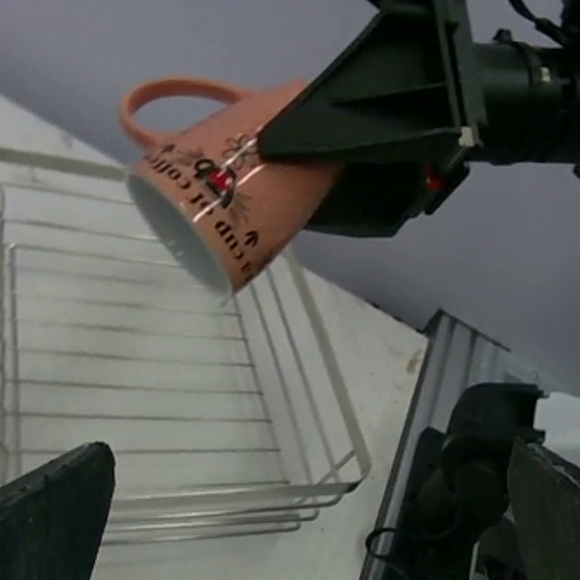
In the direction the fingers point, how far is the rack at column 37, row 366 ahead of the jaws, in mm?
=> 278
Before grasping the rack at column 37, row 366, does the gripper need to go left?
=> Yes
